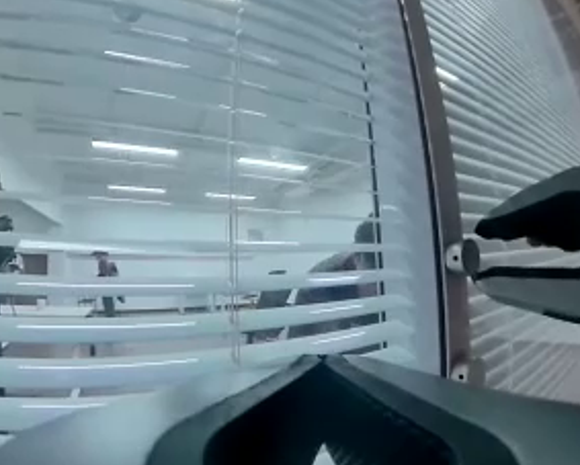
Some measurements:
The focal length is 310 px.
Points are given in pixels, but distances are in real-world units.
How far apart, point to point, are the spot at pixel [255, 60] and the spot at pixel [548, 193]? Straight line: 218 mm.
need distance the spot at pixel [466, 189] to the spot at pixel [415, 248] About 101 mm, straight-line.
What depth does the camera see the spot at pixel [415, 248] at? Approximately 230 mm.
how far the spot at pixel [445, 265] from the spot at pixel [417, 377] Roughly 167 mm.
Which one's nearer, the spot at pixel [425, 382] or the spot at pixel [255, 60]? Closer: the spot at pixel [425, 382]
Check whether the spot at pixel [548, 193] lies at a greater depth than the spot at pixel [417, 377]. (Y/N) Y.
